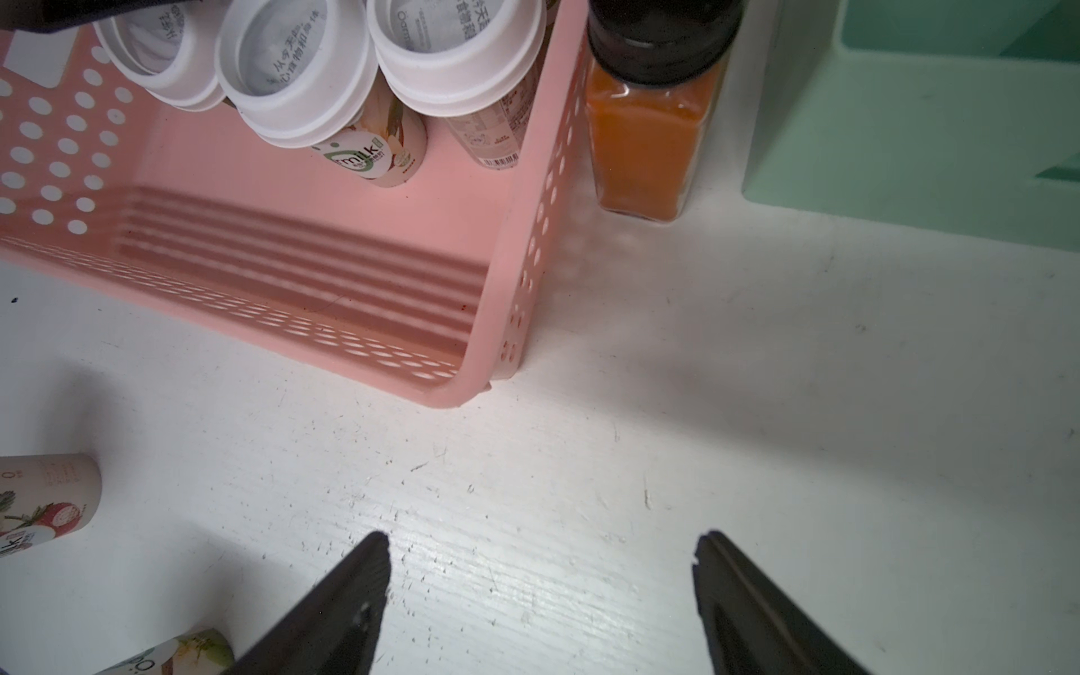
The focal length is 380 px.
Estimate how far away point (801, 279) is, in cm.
18.2
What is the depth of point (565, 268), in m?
0.204
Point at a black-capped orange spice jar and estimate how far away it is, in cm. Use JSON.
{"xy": [648, 134], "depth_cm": 13.3}
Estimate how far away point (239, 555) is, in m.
0.221
